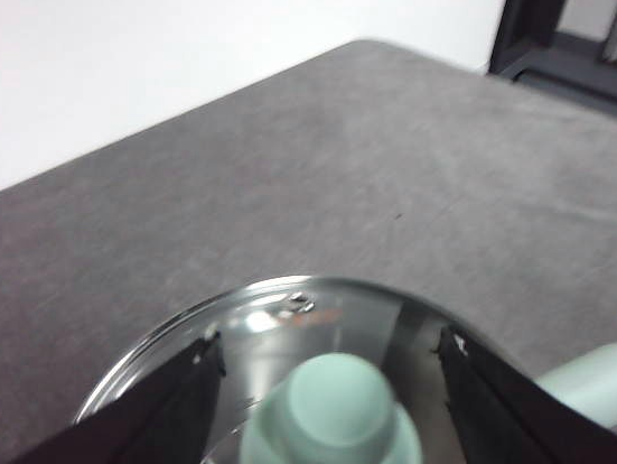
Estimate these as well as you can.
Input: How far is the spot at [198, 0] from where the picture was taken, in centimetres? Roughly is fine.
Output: Roughly 54 centimetres.
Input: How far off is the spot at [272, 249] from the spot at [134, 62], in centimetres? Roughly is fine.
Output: Roughly 25 centimetres.
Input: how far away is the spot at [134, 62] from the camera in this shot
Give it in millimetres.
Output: 516 millimetres or so.
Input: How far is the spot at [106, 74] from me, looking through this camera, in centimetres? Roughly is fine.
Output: Around 50 centimetres.
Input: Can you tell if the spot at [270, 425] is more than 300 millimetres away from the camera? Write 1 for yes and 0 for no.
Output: 0
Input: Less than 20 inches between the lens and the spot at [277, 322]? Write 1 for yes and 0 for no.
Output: 1
